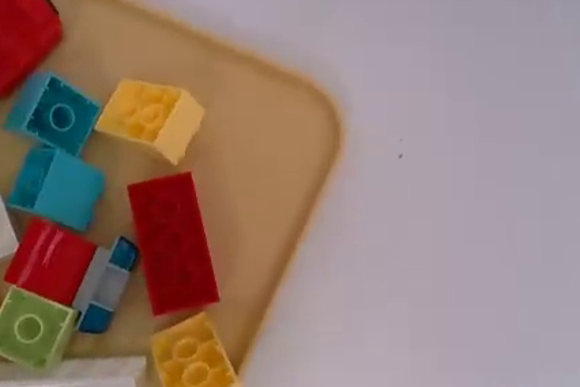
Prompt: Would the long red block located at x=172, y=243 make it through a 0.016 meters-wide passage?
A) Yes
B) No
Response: B)

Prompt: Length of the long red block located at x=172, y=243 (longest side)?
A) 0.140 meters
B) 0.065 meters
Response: B)

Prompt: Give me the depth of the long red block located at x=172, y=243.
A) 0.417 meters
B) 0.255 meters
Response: B)

